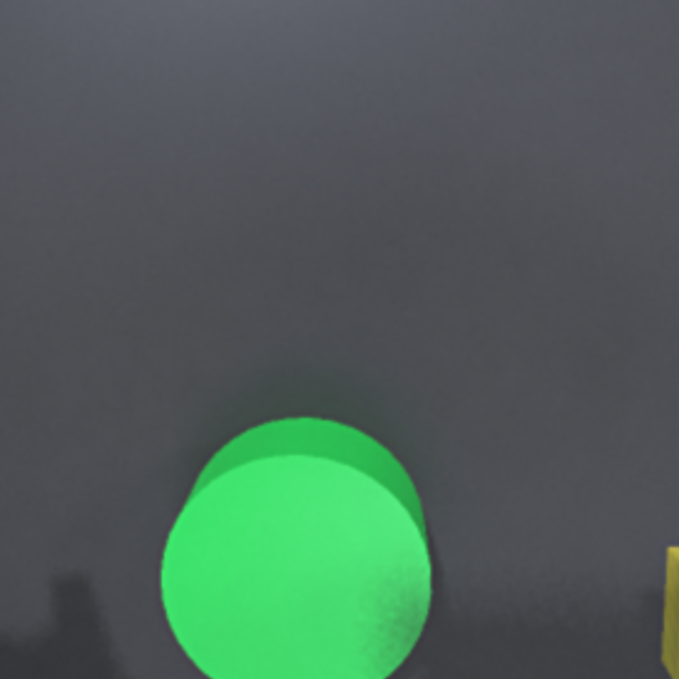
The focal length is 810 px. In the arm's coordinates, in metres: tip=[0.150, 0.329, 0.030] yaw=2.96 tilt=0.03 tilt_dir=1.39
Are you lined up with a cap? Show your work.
Cap: at (299, 565)
Going straight down, the gripper lands at: (304, 513)
Error right in the picture ≈ 0.000 m
Error up in the picture ≈ -0.009 m
Picture right, in the arm's axes = (cos(yaw), sin(yaw)) = (cos(2.96), sin(2.96)) = (-0.984, 0.181)
Picture up, in the arm's axes = (-sin(yaw), cos(yaw)) = (-0.181, -0.984)
Move = error right · picture right + error up · picture up = 0.000 · (-0.984, 0.181) + (-0.009) · (-0.181, -0.984) = (0.002, 0.009) m
New position = tip + move = (0.150, 0.329) + (0.002, 0.009) = (0.152, 0.338) m
Length of the move = √(0.002² + 0.009²) = 0.009 m
Lined up (within 0.02 m)? 0.009 < 0.02, so yes
